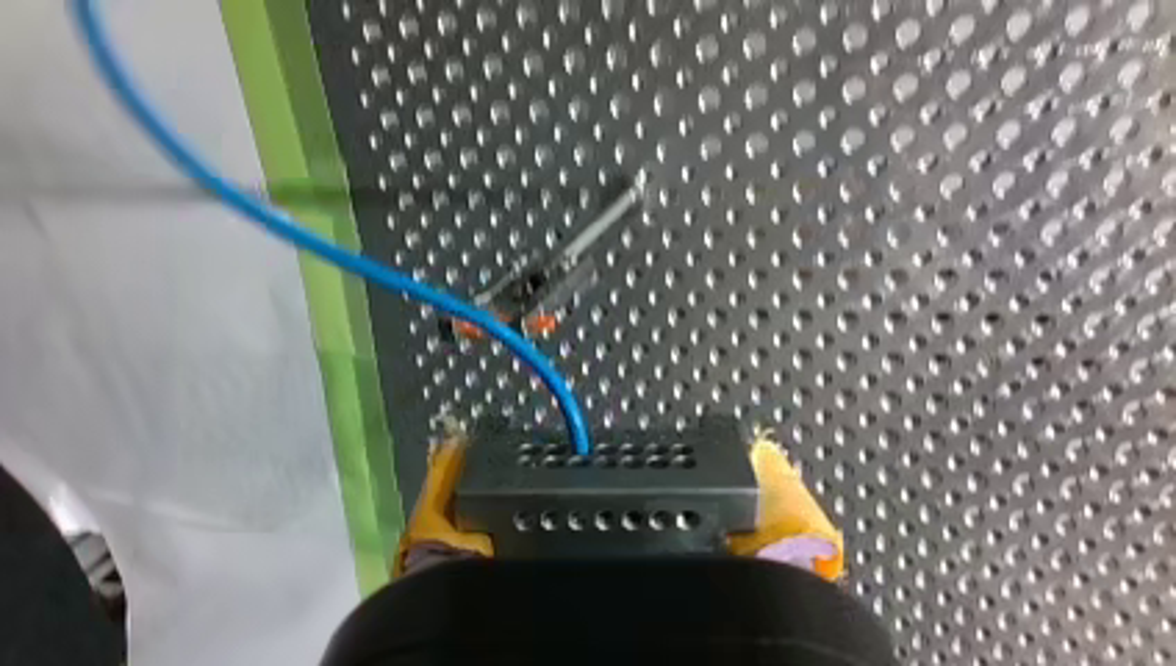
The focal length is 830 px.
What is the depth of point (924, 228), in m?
0.359
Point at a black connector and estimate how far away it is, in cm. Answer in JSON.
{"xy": [611, 500], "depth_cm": 11.2}
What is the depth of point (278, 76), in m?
0.425
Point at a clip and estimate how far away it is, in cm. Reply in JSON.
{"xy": [531, 289], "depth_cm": 29.4}
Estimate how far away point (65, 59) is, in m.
0.466
